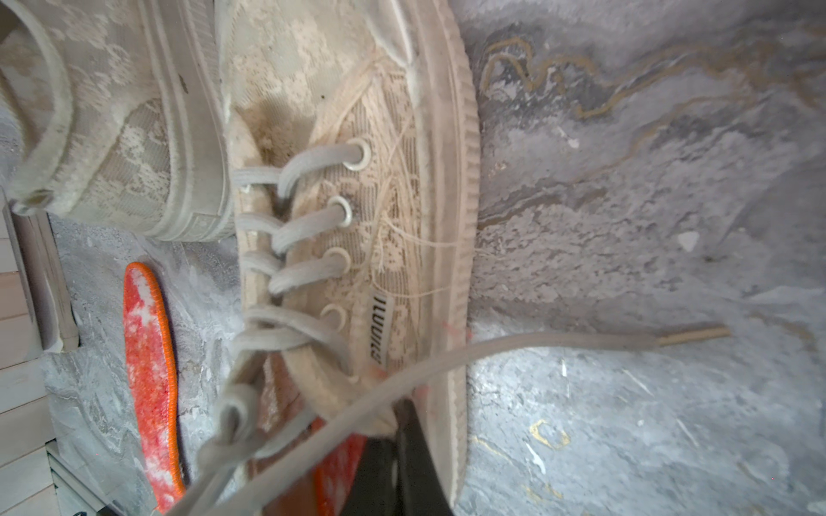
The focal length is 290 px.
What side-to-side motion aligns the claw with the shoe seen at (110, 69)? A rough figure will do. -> 12 cm to the left
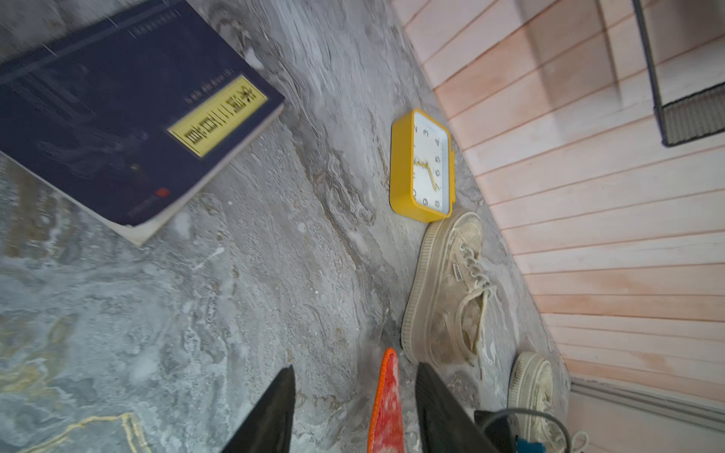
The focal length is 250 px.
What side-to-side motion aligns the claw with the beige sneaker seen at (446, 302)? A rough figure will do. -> 12 cm to the right
